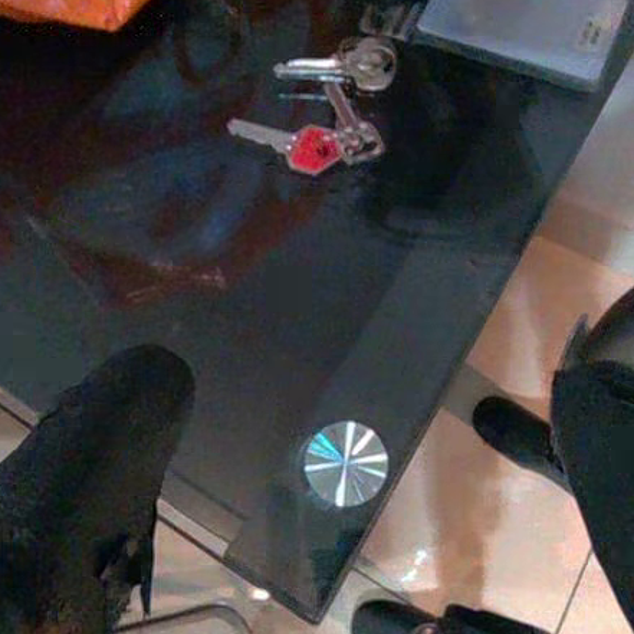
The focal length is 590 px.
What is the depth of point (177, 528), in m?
0.205
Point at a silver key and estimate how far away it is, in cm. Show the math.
Pixel: (364, 61)
Edge pixels: (275, 64), (396, 64)
Size in the image = 396 − 275 = 121 px
Actual size ≈ 5.2 cm
Distance = focal length × actual size ÷ size in the image = 590 × 5.2 ÷ 121 = 25.4 cm
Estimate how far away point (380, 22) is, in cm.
25.8
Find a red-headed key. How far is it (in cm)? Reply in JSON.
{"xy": [309, 148], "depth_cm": 23.8}
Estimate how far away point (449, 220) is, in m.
0.230
